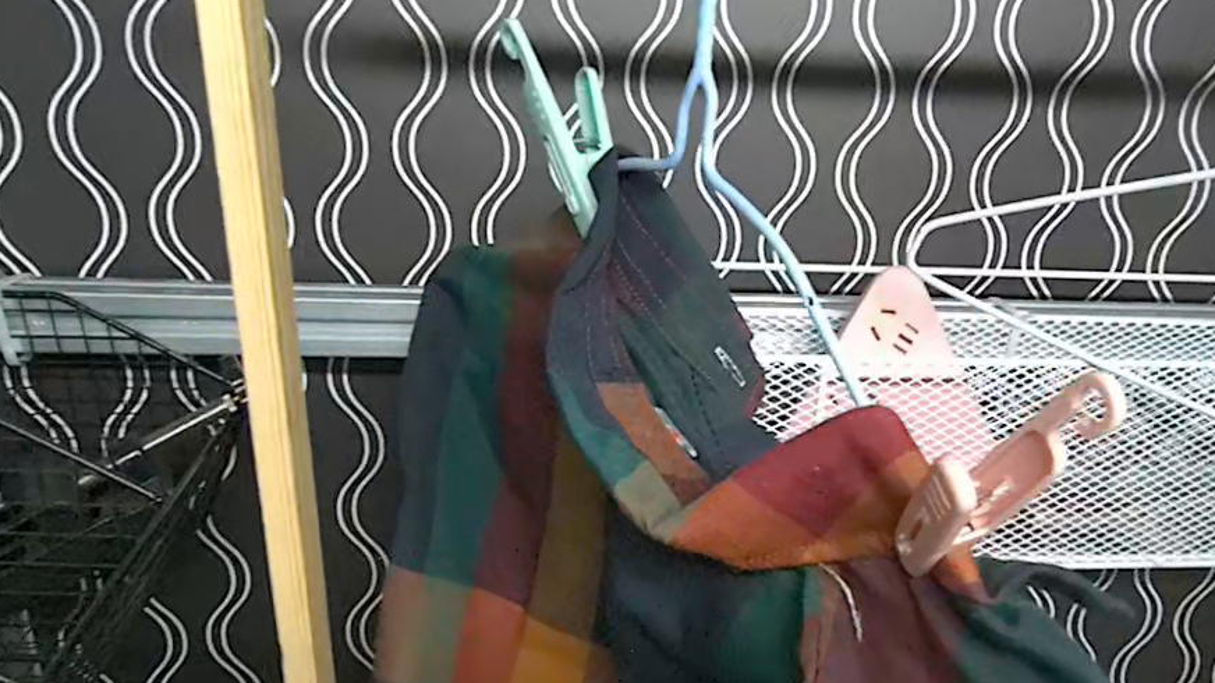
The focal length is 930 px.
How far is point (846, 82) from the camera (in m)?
0.51
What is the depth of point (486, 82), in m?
0.49
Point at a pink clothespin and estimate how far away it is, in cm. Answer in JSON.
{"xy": [963, 501], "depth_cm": 21.8}
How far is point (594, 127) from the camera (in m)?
0.34
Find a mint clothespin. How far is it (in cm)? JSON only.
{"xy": [573, 152], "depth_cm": 33.7}
